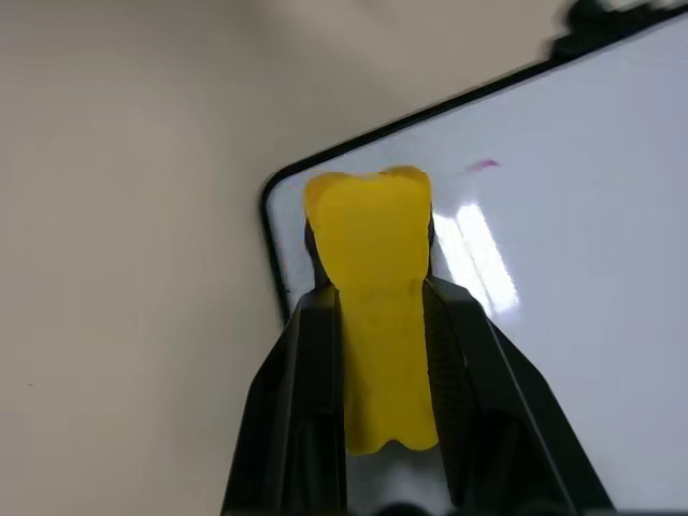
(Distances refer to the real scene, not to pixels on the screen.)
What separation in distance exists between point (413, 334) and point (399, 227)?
0.025 metres

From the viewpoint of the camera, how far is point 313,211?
0.336ft

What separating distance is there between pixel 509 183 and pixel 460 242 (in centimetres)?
2.3

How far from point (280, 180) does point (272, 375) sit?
8.5 centimetres

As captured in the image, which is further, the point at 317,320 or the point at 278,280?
the point at 278,280

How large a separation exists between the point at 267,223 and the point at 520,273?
3.06 inches

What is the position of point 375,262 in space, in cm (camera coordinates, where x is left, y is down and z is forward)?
(-0.9, 0.1, 9.8)

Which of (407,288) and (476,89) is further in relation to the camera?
(476,89)

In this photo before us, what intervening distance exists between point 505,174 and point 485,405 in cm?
8.3

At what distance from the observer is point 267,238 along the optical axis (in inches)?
5.36

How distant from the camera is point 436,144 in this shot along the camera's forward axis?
133mm

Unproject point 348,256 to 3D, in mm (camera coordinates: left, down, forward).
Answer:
(-2, 0, 98)

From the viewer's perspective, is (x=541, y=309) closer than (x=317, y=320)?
No

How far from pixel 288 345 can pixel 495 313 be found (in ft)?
0.211

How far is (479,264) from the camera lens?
0.119 metres

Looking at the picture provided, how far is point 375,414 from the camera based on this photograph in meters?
0.088

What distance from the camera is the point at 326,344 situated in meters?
0.073

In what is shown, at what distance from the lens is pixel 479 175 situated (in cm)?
12.6

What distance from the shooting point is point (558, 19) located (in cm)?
13.9

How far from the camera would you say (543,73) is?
0.131 meters

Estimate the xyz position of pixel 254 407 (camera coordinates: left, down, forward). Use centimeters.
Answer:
(1.3, 2.3, 6.6)
